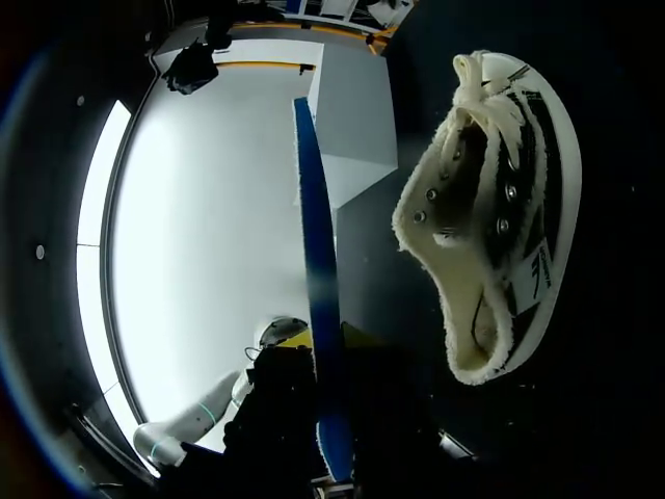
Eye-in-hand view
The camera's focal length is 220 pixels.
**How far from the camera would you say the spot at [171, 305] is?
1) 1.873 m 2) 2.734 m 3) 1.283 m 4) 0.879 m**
3

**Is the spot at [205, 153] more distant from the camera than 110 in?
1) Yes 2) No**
2

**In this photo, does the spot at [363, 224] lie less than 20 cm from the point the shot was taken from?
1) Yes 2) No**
2

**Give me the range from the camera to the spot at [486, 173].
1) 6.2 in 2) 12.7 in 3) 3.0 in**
3

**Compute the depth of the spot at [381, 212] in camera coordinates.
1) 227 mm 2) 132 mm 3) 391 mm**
3

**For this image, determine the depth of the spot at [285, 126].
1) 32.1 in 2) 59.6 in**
2

